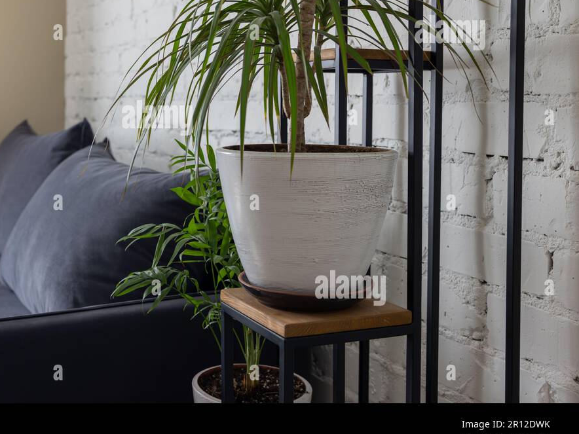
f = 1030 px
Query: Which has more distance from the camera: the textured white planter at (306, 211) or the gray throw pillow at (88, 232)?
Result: The gray throw pillow.
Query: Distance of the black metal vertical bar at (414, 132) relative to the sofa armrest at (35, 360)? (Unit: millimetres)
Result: 908 millimetres.
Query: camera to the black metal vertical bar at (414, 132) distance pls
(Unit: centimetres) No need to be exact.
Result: 196 centimetres.
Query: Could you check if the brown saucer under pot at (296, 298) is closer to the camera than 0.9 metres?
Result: No.
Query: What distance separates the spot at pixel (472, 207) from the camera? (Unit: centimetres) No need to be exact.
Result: 205 centimetres.
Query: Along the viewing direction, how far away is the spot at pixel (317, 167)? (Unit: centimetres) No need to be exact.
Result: 175 centimetres.
